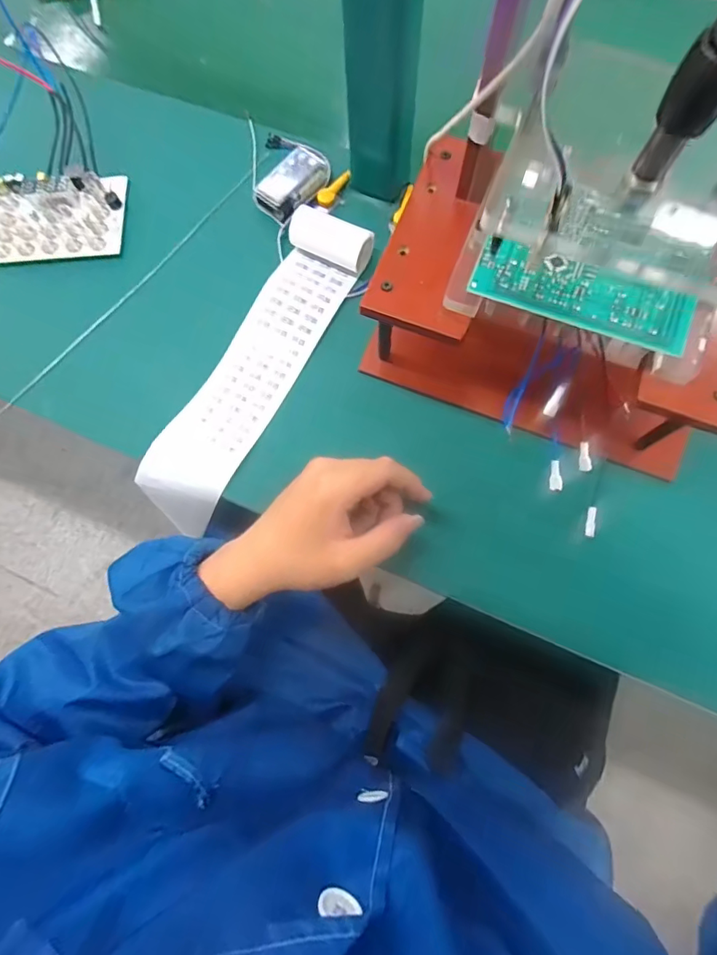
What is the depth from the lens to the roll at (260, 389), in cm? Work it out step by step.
Edges: (346, 221), (165, 515)
Physical size across the view ≈ 28.5 cm
Size in the image = √((346 − 165)² + (515 − 221)²) = 345 px
Focal length ≈ 490 px
Distance from the camera = focal length × physical size / size in the image = 490 × 28.5 / 345 = 40.5 cm
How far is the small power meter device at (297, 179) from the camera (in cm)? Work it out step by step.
Edges: (264, 211), (321, 154)
Physical size across the view ≈ 7.5 cm
Size in the image = √((321 − 264)² + (211 − 154)²) = 81 px
Distance from the camera = focal length × physical size / size in the image = 490 × 7.5 / 81 = 45.4 cm
